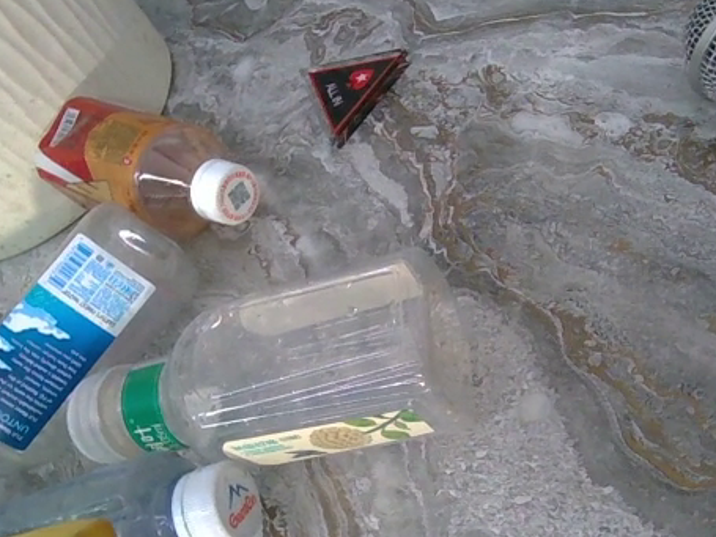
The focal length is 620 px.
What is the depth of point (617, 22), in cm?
30.2
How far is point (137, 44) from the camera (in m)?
0.393
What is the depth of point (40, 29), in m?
0.327
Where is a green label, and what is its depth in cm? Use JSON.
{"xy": [140, 391], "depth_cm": 23.8}
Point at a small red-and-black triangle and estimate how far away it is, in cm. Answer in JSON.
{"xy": [350, 85], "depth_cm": 34.1}
